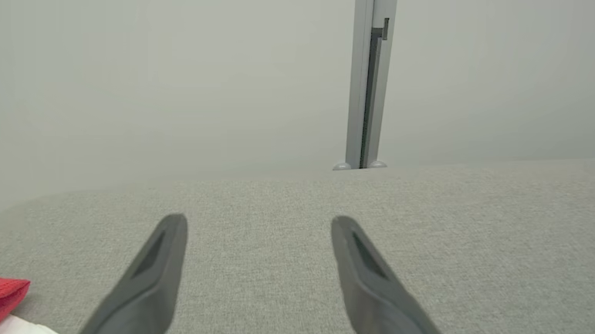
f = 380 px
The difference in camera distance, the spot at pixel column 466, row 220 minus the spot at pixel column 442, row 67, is -0.361 m.
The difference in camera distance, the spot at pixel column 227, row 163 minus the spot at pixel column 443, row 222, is 0.405 m.
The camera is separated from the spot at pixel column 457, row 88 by 0.723 m.
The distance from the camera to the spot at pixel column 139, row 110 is 0.683 m.
